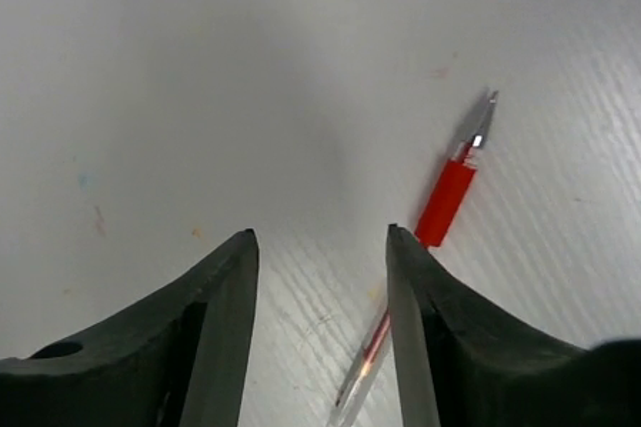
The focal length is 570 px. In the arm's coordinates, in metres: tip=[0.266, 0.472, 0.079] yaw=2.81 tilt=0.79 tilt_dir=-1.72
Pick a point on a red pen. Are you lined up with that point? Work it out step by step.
Red pen: at (454, 180)
Going straight down, the gripper lands at: (351, 207)
Error right in the picture ≈ 0.035 m
Error up in the picture ≈ 0.011 m
Picture right, in the arm's axes = (cos(yaw), sin(yaw)) = (cos(2.81), sin(2.81)) = (-0.946, 0.326)
Picture up, in the arm's axes = (-sin(yaw), cos(yaw)) = (-0.326, -0.946)
Move = error right × picture right + error up × picture up = 0.035 × (-0.946, 0.326) + 0.011 × (-0.326, -0.946) = (-0.037, 0.001) m
New position = tip + move = (0.266, 0.472) + (-0.037, 0.001) = (0.229, 0.473) m
Distance to move = √((-0.037)² + 0.001²) = 0.037 m
Lined up (within 0.02 m)? 0.037 ≥ 0.02, so no
